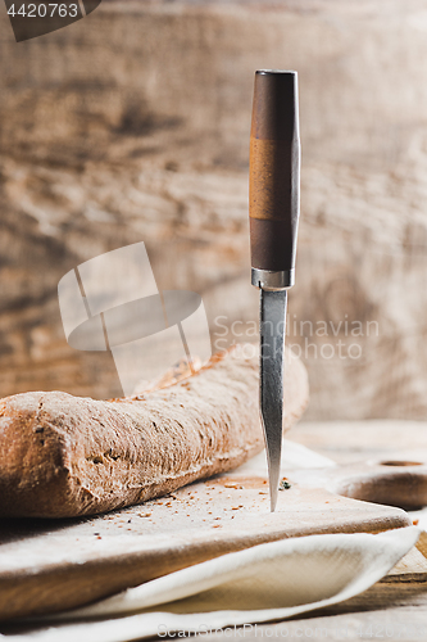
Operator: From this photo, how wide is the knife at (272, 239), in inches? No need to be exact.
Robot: 1 in
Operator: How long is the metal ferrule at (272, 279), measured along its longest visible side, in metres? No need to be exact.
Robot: 0.02 m
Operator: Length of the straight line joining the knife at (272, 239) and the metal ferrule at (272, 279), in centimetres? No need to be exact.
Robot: 2 cm
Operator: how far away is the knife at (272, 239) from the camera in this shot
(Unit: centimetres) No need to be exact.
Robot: 55 cm
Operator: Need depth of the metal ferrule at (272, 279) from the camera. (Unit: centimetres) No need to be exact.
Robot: 55 cm
